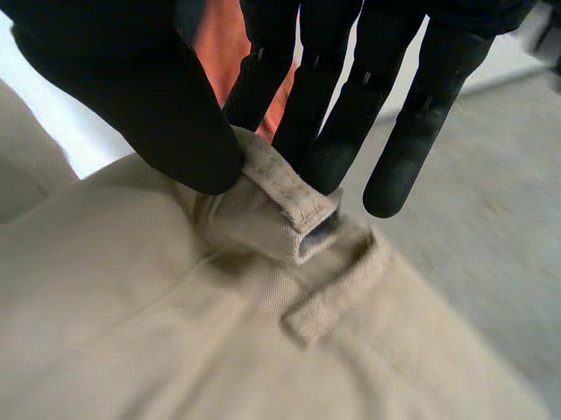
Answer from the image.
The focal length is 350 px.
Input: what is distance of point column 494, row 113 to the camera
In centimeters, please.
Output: approximately 75.9 centimeters
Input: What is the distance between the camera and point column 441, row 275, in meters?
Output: approximately 0.608 meters
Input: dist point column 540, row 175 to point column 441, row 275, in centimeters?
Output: approximately 27.5 centimeters
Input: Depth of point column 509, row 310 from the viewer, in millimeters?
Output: approximately 540 millimeters
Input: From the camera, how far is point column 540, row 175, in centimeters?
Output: approximately 64.3 centimeters
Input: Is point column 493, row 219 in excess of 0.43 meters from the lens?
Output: yes
